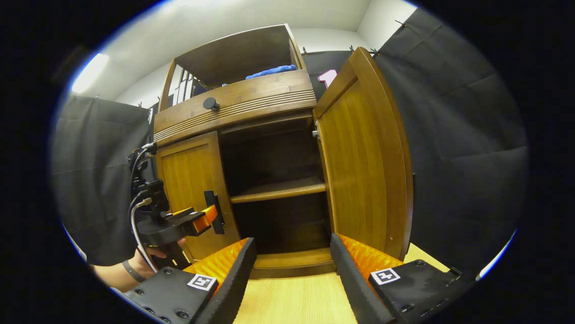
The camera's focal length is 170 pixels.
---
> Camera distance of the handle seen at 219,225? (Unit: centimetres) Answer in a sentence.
The handle seen at 219,225 is at a depth of 38.5 cm.
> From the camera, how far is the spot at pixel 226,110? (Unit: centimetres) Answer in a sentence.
The z-distance from the camera to the spot at pixel 226,110 is 41.5 cm.
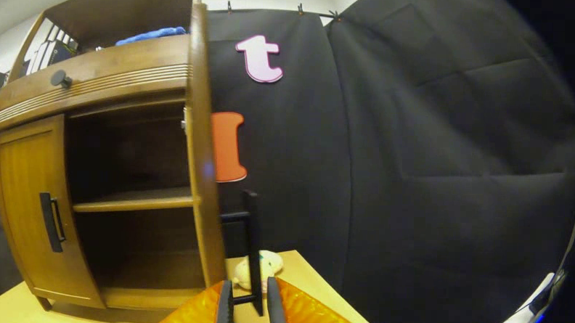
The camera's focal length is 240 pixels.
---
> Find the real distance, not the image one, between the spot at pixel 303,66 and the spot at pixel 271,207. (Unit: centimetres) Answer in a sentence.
In the real scene, the spot at pixel 303,66 and the spot at pixel 271,207 are separated by 81.5 cm, point to point.
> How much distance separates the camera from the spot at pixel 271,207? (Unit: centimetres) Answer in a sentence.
The spot at pixel 271,207 has a depth from the camera of 103.9 cm.
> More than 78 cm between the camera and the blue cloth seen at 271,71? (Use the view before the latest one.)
No
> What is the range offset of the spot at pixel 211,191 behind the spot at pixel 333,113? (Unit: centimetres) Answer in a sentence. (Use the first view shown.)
Depth-wise, the spot at pixel 211,191 exceeds the spot at pixel 333,113 by 11.8 cm.
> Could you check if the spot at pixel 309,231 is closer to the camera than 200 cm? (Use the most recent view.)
Yes
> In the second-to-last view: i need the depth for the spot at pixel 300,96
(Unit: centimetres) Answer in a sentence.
The spot at pixel 300,96 is at a depth of 40.5 cm.
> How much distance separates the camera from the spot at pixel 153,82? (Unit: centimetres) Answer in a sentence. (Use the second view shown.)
The distance from the camera to the spot at pixel 153,82 comes out to 36.5 cm.
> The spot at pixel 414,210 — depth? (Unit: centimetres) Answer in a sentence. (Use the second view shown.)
In camera coordinates, the spot at pixel 414,210 has a depth of 82.7 cm.
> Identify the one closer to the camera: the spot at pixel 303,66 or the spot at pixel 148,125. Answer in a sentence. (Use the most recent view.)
Between the spot at pixel 303,66 and the spot at pixel 148,125, the one more in the foreground is the spot at pixel 148,125.
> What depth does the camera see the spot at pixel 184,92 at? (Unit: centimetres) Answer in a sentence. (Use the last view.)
The spot at pixel 184,92 appears at a camera distance of 40.3 cm.
